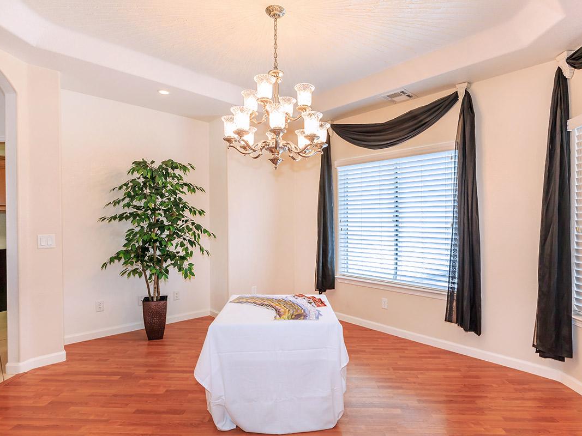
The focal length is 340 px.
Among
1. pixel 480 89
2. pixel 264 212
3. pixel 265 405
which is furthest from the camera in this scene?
pixel 264 212

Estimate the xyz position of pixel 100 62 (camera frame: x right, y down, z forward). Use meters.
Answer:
(-1.67, -1.37, 3.08)

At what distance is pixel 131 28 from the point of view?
283 centimetres

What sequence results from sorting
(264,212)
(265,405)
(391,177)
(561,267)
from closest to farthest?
(265,405) → (561,267) → (391,177) → (264,212)

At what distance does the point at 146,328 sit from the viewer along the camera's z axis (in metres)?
3.80

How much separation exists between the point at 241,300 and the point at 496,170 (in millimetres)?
2589

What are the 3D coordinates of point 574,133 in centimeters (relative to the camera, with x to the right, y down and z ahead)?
(227, -67, 263)

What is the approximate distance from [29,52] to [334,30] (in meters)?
2.49

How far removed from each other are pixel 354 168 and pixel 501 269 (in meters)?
2.08

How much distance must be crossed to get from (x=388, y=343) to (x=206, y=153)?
337cm

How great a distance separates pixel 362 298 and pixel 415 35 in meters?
2.94

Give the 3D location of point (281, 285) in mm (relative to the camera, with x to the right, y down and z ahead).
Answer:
(-138, 998, 5050)

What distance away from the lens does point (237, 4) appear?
2443 mm

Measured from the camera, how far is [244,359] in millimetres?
2076

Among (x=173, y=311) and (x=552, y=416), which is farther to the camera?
(x=173, y=311)

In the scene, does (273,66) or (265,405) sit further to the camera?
(273,66)

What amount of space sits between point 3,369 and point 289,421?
273cm

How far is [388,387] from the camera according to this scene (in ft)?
8.81

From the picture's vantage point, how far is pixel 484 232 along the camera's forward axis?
3.20m

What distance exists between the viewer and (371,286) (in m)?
4.18

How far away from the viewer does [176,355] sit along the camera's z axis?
341 cm

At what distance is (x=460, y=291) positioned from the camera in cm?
320
